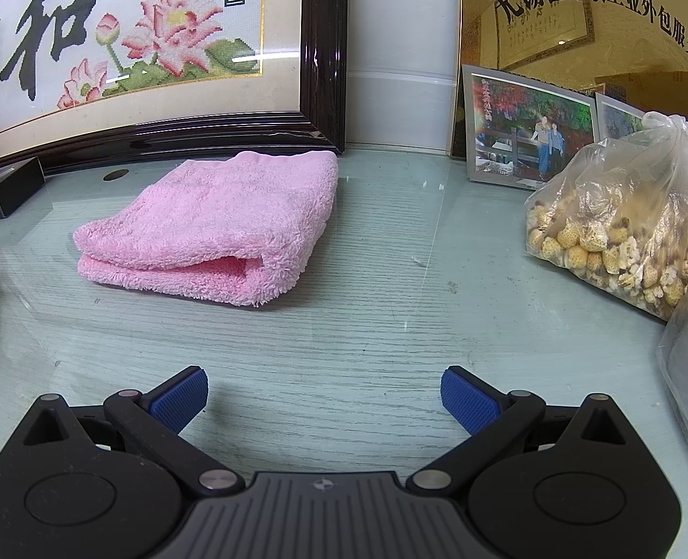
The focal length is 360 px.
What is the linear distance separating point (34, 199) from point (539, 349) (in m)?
0.55

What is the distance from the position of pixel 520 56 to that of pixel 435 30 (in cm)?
10.7

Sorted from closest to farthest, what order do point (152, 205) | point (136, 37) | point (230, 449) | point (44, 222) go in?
point (230, 449) → point (152, 205) → point (44, 222) → point (136, 37)

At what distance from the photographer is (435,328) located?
18.8cm

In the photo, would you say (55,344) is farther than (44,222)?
No

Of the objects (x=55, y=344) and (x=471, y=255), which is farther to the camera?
(x=471, y=255)

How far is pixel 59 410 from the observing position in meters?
0.06

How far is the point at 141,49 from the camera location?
327 millimetres

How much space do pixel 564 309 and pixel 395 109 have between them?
1.067ft

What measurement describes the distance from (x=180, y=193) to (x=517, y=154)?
33.1cm

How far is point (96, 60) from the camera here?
0.33 meters

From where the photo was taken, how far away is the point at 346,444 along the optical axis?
13.6 centimetres

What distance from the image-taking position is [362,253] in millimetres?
241

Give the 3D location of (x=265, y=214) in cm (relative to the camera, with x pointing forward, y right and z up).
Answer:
(20.3, -4.5, 3.8)

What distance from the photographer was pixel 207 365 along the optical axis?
6.42 inches

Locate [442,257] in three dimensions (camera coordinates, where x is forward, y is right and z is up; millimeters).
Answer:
(241, 67, 15)

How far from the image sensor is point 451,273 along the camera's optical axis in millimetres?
227

